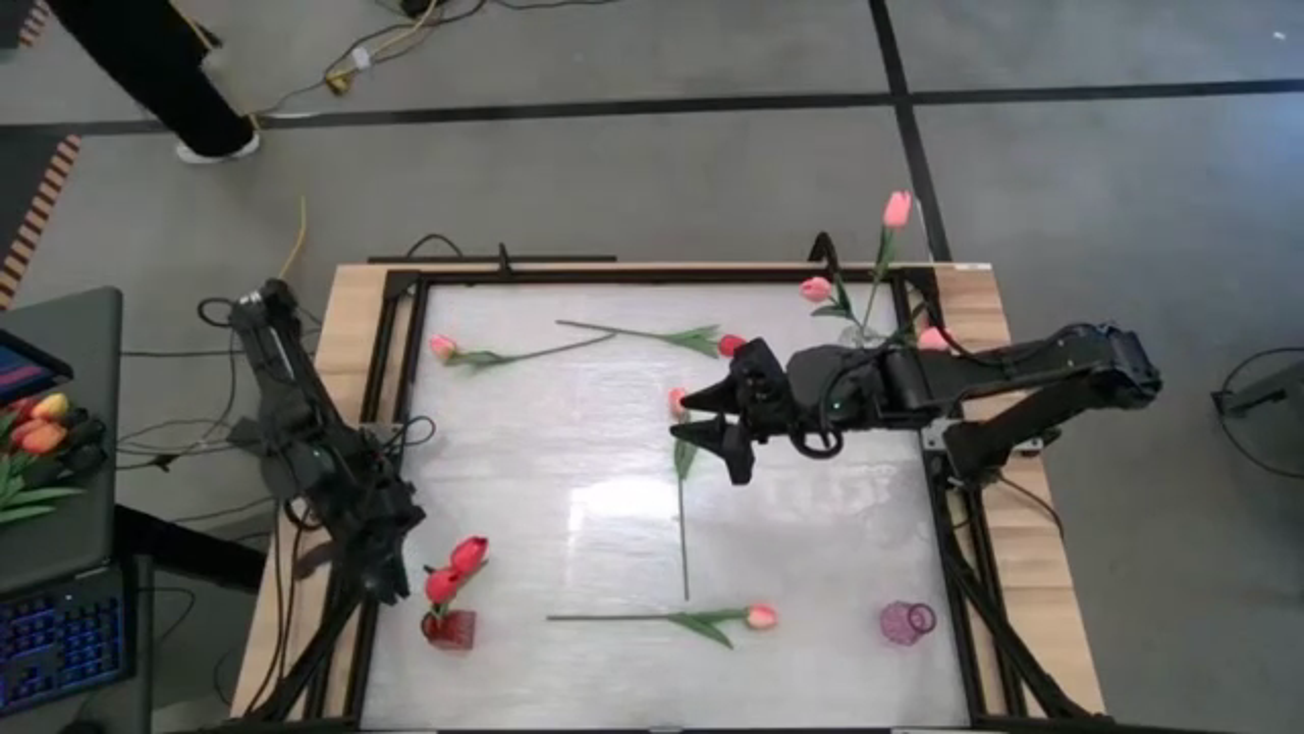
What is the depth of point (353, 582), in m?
0.762
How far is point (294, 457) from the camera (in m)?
0.706
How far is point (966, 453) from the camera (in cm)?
88.6
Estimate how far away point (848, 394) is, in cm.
58.3
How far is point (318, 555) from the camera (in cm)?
69.4
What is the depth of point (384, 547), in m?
0.803
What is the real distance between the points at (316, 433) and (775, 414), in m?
0.532
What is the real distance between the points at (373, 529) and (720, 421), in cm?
46.4
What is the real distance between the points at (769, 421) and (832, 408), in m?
0.091
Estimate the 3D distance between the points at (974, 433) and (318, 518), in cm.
85.4
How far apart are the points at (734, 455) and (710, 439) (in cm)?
6.9
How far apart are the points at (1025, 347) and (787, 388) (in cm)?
23.8
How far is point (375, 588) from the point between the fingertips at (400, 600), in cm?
3.5
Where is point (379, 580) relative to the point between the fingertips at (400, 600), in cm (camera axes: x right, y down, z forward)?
-1.6, -3.1, -2.1
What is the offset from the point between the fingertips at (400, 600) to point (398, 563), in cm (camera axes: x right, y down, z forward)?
-0.8, -4.0, 1.6
